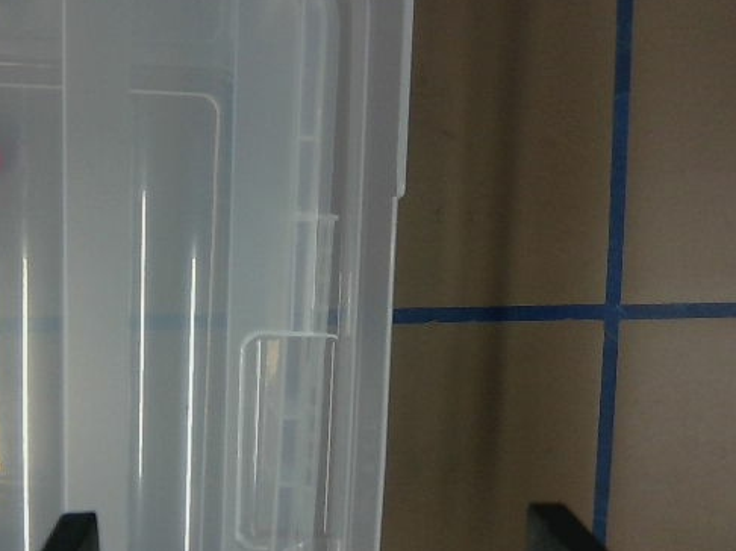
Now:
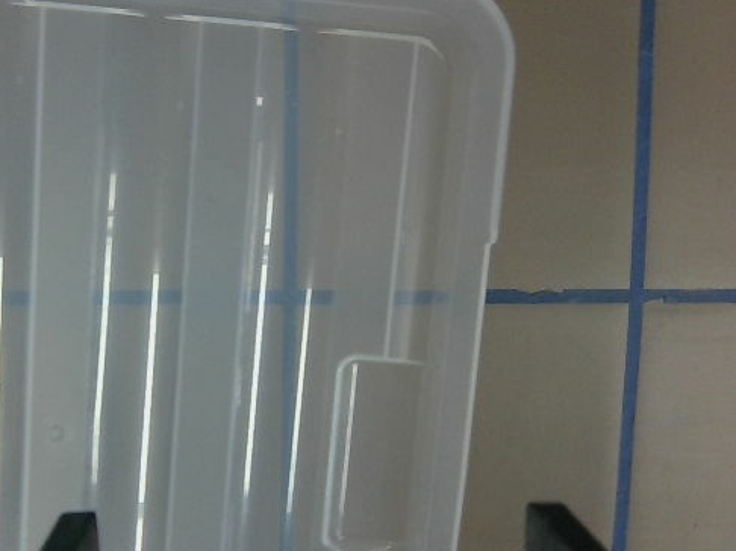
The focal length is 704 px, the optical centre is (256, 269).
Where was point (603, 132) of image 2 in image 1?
out of view
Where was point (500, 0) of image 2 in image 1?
out of view
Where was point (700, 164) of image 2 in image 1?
out of view
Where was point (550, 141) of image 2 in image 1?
out of view
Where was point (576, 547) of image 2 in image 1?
on the gripper
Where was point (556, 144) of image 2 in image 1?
out of view
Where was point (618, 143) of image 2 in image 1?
out of view
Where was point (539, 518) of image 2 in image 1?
on the gripper
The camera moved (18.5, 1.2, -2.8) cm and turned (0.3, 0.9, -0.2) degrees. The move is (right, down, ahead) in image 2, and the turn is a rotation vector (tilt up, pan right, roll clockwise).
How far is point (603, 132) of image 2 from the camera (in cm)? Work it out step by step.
Match in image 1: out of view, so can't triangulate
Estimated depth: about 47.6 cm
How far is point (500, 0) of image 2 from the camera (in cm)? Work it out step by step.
Match in image 1: out of view, so can't triangulate
Estimated depth: about 46.4 cm
